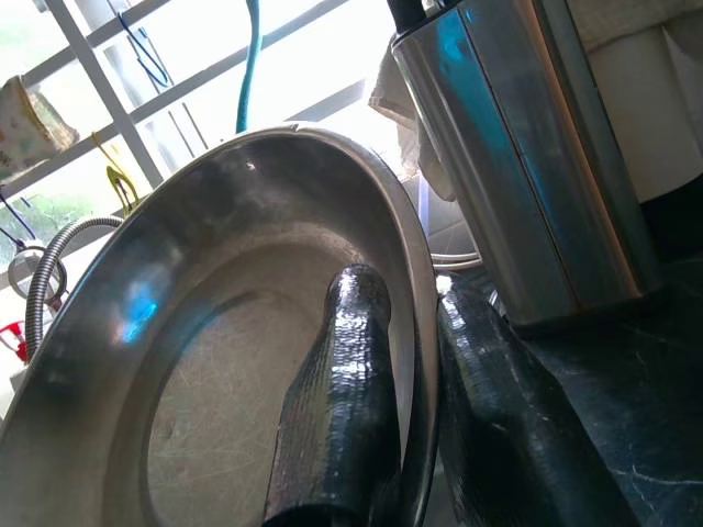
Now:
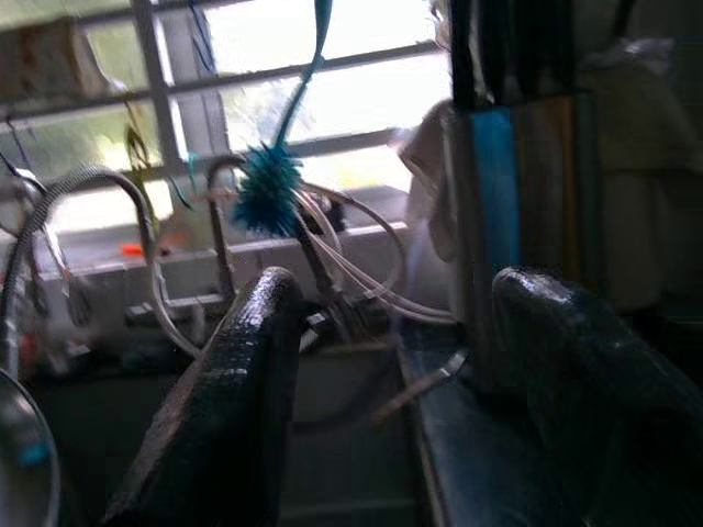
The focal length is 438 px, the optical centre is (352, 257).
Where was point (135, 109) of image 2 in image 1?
[109, 147]
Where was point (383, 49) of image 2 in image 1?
[327, 0]
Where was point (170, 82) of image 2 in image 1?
[131, 108]
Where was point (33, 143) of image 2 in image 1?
[30, 211]
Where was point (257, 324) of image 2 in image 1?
on the gripper
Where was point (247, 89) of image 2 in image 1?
[209, 89]
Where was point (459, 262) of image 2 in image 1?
[457, 197]
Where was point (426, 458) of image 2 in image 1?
hidden
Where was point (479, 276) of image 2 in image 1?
[481, 205]
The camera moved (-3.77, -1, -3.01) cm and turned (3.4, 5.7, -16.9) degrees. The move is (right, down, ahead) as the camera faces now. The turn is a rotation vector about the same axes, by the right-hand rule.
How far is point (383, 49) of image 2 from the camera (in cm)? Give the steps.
In image 1: (327, 0)
Lens distortion: small
Without the rotation = (327, 0) rotated by (-3.4, -5.7, 16.9) degrees = (355, 30)
Parallax in x = 355 − 383 = -28 px
Pixels from centre = 355 − 352 = 3 px
Depth = (focal length × move right − pixels from centre × move ahead) / parallax = (438 × (-3.77) − 3 × (-3.01)) / (-28) = (-1651.26 − (-9.03)) / (-28) = -1642.23 / (-28) = 58.7 cm
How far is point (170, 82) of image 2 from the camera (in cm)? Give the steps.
In image 1: (131, 108)
Lens distortion: small
Without the rotation = (131, 108) rotated by (-3.4, -5.7, 16.9) degrees = (132, 64)
Parallax in x = 132 − 170 = -38 px
Pixels from centre = 132 − 352 = -220 px
Depth = (focal length × move right − pixels from centre × move ahead) / parallax = (438 × (-3.77) − (-220) × (-3.01)) / (-38) = (-1651.26 − 662.2) / (-38) = -2313.46 / (-38) = 60.9 cm
